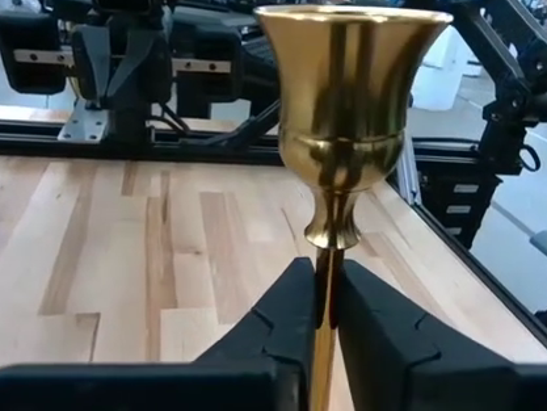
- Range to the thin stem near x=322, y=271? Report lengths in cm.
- Looks like 9.7 centimeters.
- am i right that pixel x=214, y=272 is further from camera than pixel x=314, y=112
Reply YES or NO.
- YES
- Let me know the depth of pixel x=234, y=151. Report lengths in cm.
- The camera is 60.1 centimeters from pixel x=234, y=151.
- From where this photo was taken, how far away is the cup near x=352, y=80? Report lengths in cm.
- Looks like 7.6 centimeters.
